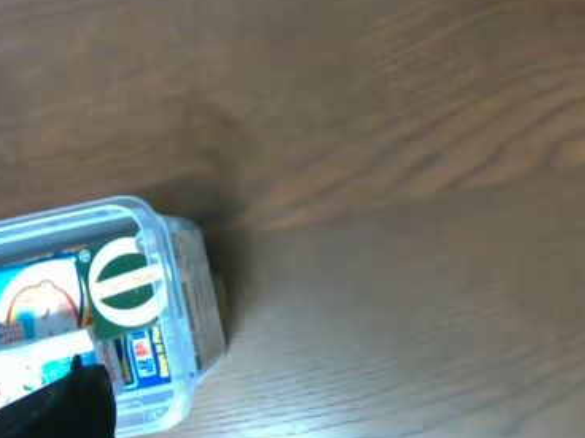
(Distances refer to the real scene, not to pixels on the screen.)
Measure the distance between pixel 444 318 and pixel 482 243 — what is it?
6.0 cm

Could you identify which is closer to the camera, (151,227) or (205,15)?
(151,227)

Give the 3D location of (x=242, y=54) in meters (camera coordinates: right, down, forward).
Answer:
(-0.036, -0.122, 0.393)

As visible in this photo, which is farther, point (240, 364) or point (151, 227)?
point (240, 364)

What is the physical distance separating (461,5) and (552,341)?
24.8 centimetres

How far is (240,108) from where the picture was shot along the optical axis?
0.39 metres

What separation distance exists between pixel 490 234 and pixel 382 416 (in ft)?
0.50

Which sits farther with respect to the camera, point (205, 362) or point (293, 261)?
point (293, 261)

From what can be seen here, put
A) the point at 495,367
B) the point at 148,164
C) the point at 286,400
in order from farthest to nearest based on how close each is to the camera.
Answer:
the point at 148,164 > the point at 286,400 > the point at 495,367

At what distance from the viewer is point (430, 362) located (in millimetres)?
357

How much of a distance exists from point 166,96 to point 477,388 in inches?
12.37

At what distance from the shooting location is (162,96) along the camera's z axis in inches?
16.03

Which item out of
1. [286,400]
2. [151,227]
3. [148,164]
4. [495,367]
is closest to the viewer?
[151,227]

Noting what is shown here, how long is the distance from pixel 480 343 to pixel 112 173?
302 millimetres

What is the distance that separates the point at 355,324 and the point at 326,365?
0.121ft

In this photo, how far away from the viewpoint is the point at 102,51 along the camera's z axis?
0.42 meters

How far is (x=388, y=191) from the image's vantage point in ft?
1.20

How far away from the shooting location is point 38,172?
0.43 metres

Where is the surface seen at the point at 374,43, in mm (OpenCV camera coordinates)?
(60, -127, 370)

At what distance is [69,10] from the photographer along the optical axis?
42.6 cm

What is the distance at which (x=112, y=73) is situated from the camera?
0.42 metres

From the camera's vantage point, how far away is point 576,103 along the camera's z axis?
336 millimetres

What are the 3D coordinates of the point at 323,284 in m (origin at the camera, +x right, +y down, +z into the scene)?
(0.023, 0.048, 0.375)
